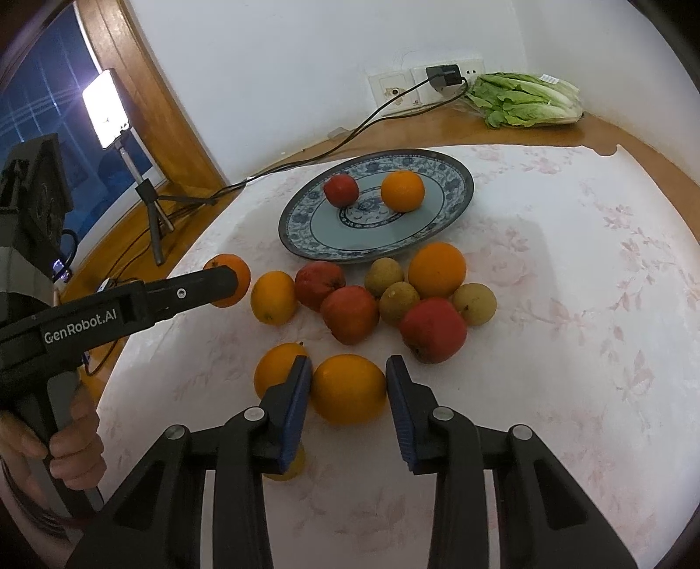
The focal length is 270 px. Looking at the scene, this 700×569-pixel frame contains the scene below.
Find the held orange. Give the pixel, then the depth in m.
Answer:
(242, 280), 0.159 m

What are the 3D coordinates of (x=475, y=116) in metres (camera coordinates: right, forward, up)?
(0.211, 0.344, 0.299)

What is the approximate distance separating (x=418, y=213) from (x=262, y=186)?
284mm

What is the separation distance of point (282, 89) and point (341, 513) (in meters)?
0.555

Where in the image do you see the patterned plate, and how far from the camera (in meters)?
(455,166), 0.213 meters

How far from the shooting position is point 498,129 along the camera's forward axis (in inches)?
11.53

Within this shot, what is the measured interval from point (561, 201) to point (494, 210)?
6.7 centimetres

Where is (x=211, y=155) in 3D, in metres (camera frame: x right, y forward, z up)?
(-0.264, 0.417, 0.266)

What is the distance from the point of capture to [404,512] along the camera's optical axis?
90mm

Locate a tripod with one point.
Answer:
(105, 107)

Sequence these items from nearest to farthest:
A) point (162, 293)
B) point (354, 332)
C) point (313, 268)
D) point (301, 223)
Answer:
1. point (162, 293)
2. point (354, 332)
3. point (313, 268)
4. point (301, 223)

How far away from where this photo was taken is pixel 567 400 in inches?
3.64

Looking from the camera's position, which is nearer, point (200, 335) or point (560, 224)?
point (560, 224)

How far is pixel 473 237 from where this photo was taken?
0.178 m

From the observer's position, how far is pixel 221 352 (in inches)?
7.38

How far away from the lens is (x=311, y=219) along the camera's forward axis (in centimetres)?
24.9

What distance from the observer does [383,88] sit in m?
0.396

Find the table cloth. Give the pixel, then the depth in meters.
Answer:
(569, 350), 0.106 meters

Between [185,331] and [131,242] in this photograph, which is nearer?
[185,331]

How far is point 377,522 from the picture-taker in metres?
0.090
